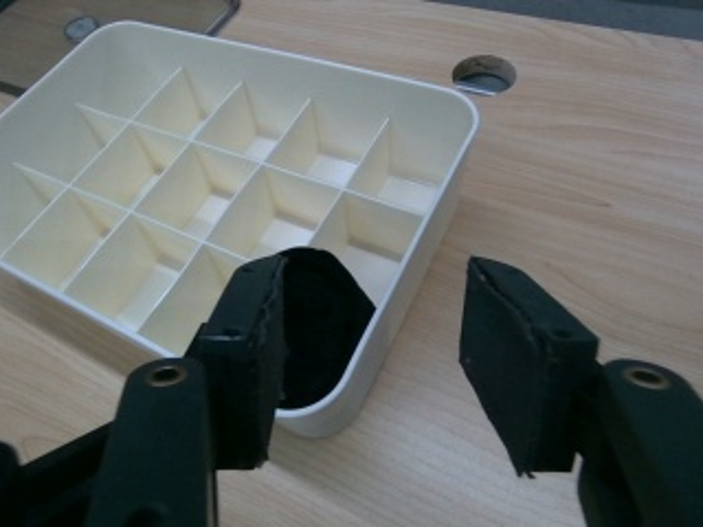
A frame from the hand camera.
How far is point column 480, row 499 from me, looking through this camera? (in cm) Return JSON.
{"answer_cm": 23.1}
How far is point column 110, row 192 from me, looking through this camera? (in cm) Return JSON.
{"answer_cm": 33.4}
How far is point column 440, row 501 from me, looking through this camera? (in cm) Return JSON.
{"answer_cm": 23.2}
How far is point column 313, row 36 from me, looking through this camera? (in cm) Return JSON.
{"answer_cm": 44.0}
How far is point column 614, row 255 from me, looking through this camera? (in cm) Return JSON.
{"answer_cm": 28.9}
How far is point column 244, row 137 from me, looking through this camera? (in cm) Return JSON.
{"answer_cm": 36.1}
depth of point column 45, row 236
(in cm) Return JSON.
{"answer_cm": 29.9}
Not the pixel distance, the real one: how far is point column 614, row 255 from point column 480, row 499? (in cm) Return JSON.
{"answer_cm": 16.2}
